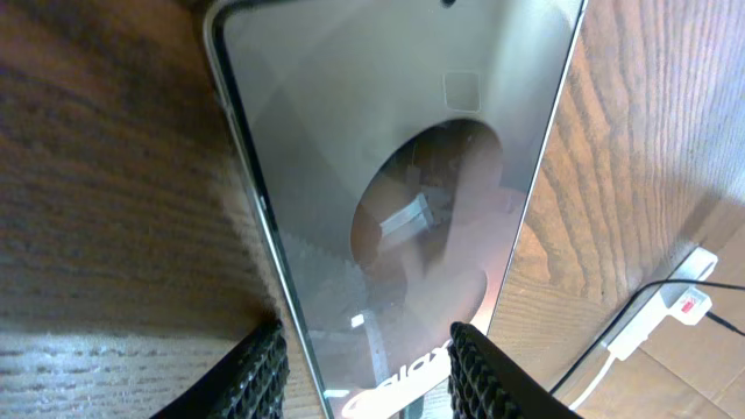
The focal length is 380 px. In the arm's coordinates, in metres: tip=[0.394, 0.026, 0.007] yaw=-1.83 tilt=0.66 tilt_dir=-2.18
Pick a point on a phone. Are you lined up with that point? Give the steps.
Phone: pixel (389, 94)
Spot straight below the gripper: (349, 314)
Error right in the picture ≈ 0.010 m
Error up in the picture ≈ 0.060 m
Picture right, in the arm's axes = (cos(yaw), sin(yaw)) = (cos(-1.83), sin(-1.83)) = (-0.256, -0.967)
Picture up, in the arm's axes = (-sin(yaw), cos(yaw)) = (0.967, -0.256)
Move = error right × picture right + error up × picture up = 0.010 × (-0.256, -0.967) + 0.060 × (0.967, -0.256) = (0.055, -0.025) m
Goal = tip + move = (0.394, 0.026) + (0.055, -0.025) = (0.449, 0.001) m
Length of the move = √(0.055² + (-0.025)²) = 0.060 m
Lined up (within 0.02 m)? 0.060 ≥ 0.02, so no
